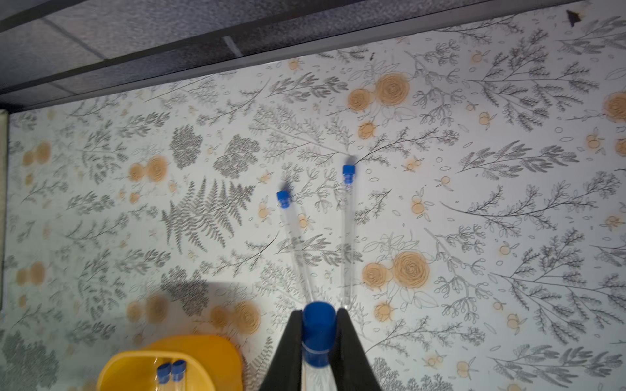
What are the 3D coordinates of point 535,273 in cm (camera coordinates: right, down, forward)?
(22.6, 7.4, 22.5)

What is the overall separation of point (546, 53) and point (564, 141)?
93mm

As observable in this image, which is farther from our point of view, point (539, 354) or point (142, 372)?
point (142, 372)

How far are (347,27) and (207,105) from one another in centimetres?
22.9

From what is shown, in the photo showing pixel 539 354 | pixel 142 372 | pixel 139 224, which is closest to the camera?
pixel 539 354

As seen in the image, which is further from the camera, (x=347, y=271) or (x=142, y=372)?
(x=142, y=372)

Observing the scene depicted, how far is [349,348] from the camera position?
71 millimetres

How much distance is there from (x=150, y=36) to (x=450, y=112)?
414 mm

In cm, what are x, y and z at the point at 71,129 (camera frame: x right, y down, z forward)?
(-43.7, -11.3, 39.0)

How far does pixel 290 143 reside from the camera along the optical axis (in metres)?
0.295

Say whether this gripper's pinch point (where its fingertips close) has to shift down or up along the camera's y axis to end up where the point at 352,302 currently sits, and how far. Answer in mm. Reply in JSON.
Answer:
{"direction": "down", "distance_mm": 65}

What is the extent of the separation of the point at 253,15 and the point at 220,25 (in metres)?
0.049

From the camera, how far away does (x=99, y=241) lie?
355mm

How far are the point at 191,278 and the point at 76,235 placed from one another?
23.6 cm

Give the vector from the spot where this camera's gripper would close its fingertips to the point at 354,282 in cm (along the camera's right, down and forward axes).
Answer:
(4.6, 4.5, 16.7)

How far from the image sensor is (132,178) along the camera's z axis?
0.351 metres

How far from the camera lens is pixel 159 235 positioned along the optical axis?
1.083 ft

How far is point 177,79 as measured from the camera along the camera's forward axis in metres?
0.355

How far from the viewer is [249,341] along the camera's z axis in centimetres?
28.6

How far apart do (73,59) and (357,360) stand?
0.543 metres

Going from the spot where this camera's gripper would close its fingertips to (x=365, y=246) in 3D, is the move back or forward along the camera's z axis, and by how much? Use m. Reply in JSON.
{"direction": "forward", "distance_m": 0.168}

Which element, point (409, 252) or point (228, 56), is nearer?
point (409, 252)

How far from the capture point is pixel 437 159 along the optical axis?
0.254 meters

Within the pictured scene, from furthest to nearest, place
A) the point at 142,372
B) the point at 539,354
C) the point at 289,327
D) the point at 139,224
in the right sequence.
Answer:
1. the point at 139,224
2. the point at 142,372
3. the point at 539,354
4. the point at 289,327

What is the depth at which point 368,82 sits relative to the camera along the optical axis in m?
0.278

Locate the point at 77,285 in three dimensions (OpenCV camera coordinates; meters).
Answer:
(-0.390, 0.135, 0.358)

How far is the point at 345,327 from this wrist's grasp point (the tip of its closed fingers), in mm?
19
